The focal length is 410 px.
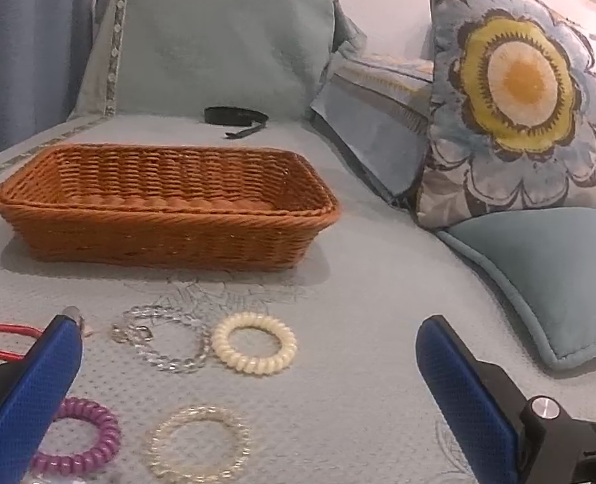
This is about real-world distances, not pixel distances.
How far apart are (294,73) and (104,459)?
3.973ft

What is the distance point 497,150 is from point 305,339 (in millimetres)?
341

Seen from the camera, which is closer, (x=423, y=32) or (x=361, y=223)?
(x=361, y=223)

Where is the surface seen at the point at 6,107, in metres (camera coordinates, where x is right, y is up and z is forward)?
(-0.695, 0.315, 0.764)

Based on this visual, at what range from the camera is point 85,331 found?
0.786ft

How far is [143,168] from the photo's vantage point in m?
0.43

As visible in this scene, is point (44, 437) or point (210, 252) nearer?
point (44, 437)

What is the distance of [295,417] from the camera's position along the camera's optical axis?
8.39 inches

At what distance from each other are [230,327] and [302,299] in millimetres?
72

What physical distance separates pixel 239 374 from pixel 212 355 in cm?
2.4

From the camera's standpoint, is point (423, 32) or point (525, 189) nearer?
point (525, 189)

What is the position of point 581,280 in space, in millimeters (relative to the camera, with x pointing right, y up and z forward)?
(272, -42, 324)

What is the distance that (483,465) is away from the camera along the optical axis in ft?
0.23

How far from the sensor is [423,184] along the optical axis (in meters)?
0.53

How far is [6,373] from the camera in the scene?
7.0cm

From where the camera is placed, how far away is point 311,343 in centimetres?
27.6

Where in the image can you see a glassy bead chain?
[162,339]

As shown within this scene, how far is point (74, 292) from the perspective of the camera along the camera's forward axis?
0.28 m

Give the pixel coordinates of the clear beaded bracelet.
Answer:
(198, 446)
